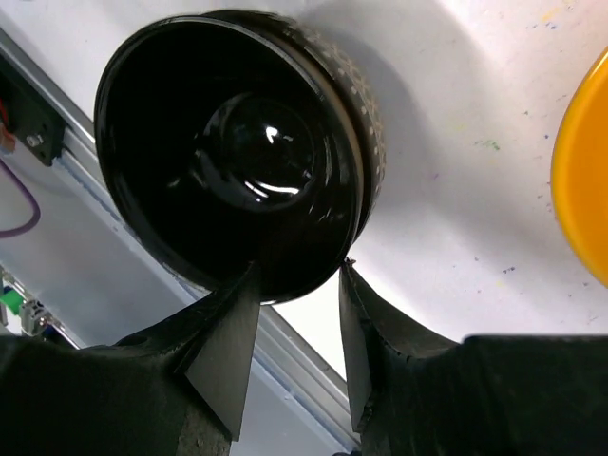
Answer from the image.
[INFO] object width the black bowl at pixel (239, 128) (meters): 0.109
[INFO] distant one of the black bowl at pixel (239, 128), the orange bowl at pixel (579, 168): black bowl
